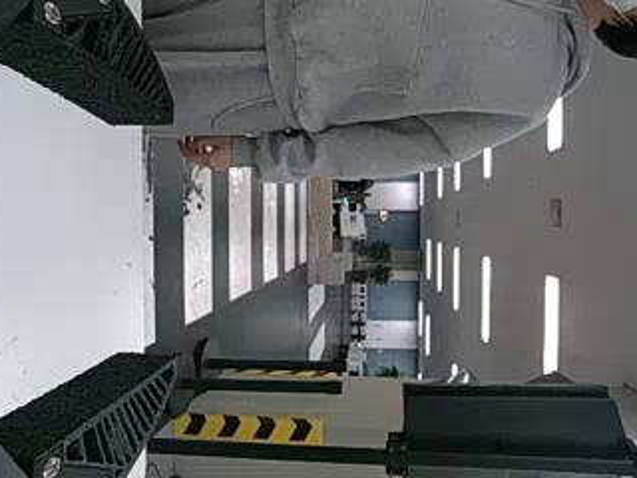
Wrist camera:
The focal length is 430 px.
Give the 3D distance separating the surface at 311,327 and the surface at 188,423.
[1] 4.60 metres
[2] 7.26 metres
1
How far from the camera would you say the surface at 325,401 is?
[1] 1.28 metres
[2] 0.64 metres
[3] 2.54 metres
[4] 5.06 metres
3
is the surface at 62,156 nearer to camera compared to the surface at 188,423
[1] No
[2] Yes
2
Please compute the straight-line distance between the surface at 62,156 and the surface at 176,255.
[1] 3.10 metres
[2] 4.92 metres
[3] 1.95 metres
[4] 1.23 metres
3
Depth difference? the surface at 311,327 vs. the surface at 2,150.
[1] 6.46 metres
[2] 3.43 metres
1
depth from camera for the surface at 235,148
[1] 0.28 metres
[2] 0.84 metres
[3] 0.49 metres
2
The surface at 176,255 — depth?
[1] 2.33 metres
[2] 1.08 metres
[3] 0.50 metres
[4] 5.03 metres
1
